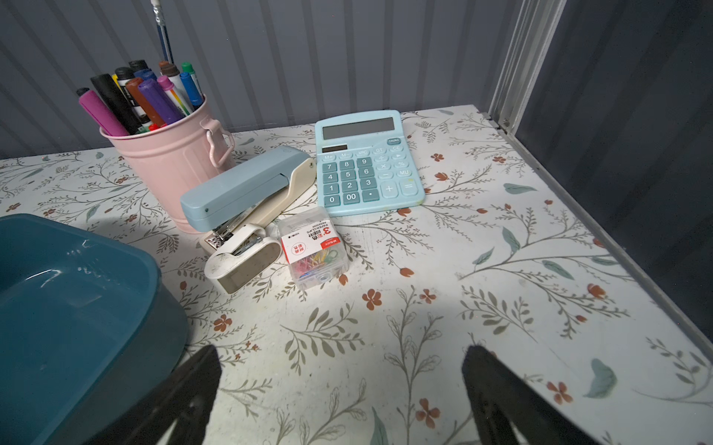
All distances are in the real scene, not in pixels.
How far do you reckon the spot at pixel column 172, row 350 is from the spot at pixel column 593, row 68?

0.48 metres.

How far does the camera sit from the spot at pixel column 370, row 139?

0.33 metres.

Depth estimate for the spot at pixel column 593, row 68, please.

0.28 metres.

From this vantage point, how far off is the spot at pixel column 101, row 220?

0.32 metres.

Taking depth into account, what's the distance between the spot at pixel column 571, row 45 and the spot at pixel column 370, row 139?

0.26 metres.

